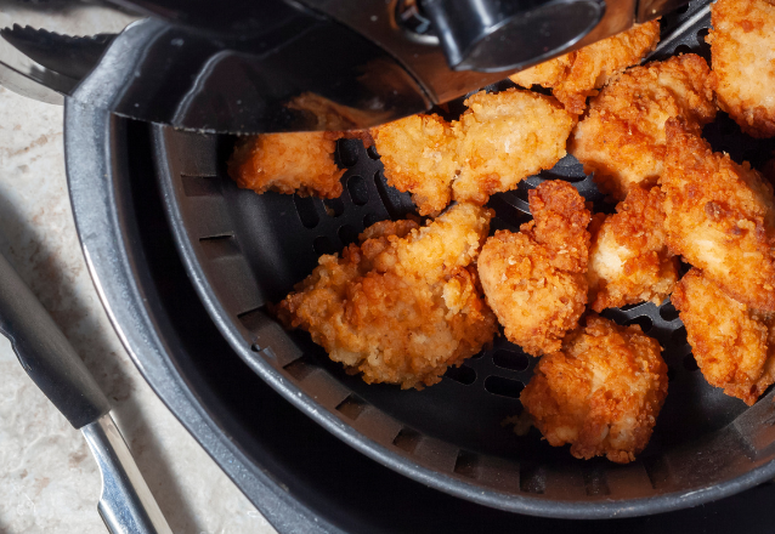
the fried chicken nugget near [399, 299] width estimate = 52mm
the ventilation hole in basket near [392, 199] grasp width = 9mm
the fried chicken nugget near [399, 299] distance to camera = 279mm
camera range to the ventilation hole in basket near [392, 199] = 312mm
